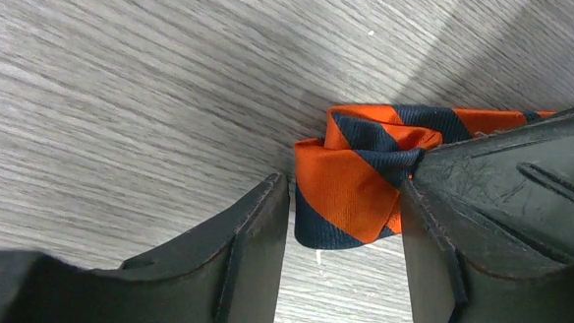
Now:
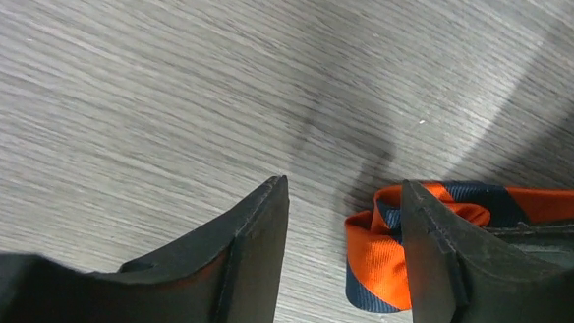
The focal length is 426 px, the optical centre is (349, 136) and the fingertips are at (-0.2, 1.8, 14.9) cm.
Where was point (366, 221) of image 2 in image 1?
[317, 142]
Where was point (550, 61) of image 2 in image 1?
out of view
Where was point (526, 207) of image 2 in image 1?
[471, 127]
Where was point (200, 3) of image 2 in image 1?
out of view
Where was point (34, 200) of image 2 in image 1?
out of view
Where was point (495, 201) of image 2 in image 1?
[443, 122]
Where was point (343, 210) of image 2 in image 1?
[287, 140]
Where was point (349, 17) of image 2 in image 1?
out of view
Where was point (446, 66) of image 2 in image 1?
out of view
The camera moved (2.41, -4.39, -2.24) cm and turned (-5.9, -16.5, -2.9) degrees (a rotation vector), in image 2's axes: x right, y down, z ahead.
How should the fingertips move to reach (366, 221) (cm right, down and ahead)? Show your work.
Match in image 1: (317, 142)
Lens distortion: small
Corrected for the turn = (317, 142) rotated by (5.9, 16.5, 2.9) degrees = (442, 99)
Disparity in y = 99 - 221 = -122 px
Pixels from centre = 99 - 136 = -37 px
Depth = (focal length * move down - pixels from centre * move ahead) / disparity = (426 * (-4.39) - (-37) * (-2.24)) / (-122) = (-1870.14 - 82.88) / (-122) = -1953.02 / (-122) = 16.0 cm
Right of the camera = (x - centre x) * depth / focal length = (366 - 349) * 16.0 / 426 = 0.6 cm
Down from the camera = (y - centre y) * depth / focal length = (221 - 136) * 16.0 / 426 = 3.2 cm
From the fingertips = (right, down, depth) - fingertips = (0.6, 3.2, 16.0) - (-0.2, 1.8, 14.9) = (0.8, 1.4, 1.1) cm
Between the fingers? maybe
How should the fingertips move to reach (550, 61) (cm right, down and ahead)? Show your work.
Match in image 1: out of view, so can't triangulate
Depth by eye: about 15.2 cm
Right of the camera = (x - centre x) * depth / focal length = (550 - 349) * 15.2 / 426 = 7.2 cm
Down from the camera = (y - centre y) * depth / focal length = (61 - 136) * 15.2 / 426 = -2.7 cm
From the fingertips = (right, down, depth) - fingertips = (7.2, -2.7, 15.2) - (-0.2, 1.8, 14.9) = (7.4, -4.5, 0.3) cm
Between the fingers? no
